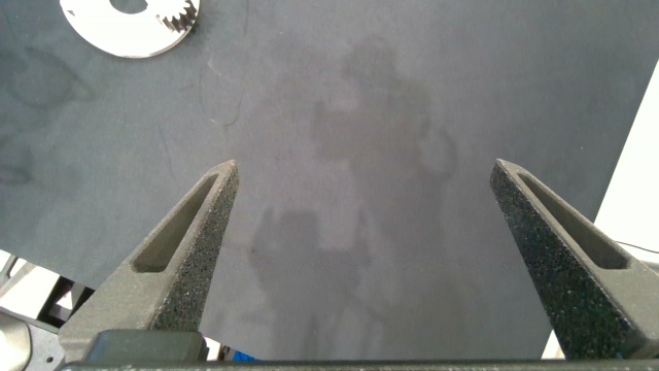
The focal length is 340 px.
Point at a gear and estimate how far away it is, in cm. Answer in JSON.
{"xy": [177, 19], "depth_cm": 34.1}
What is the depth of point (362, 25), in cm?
39.1
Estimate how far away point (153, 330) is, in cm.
6.6
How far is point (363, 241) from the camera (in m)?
0.38
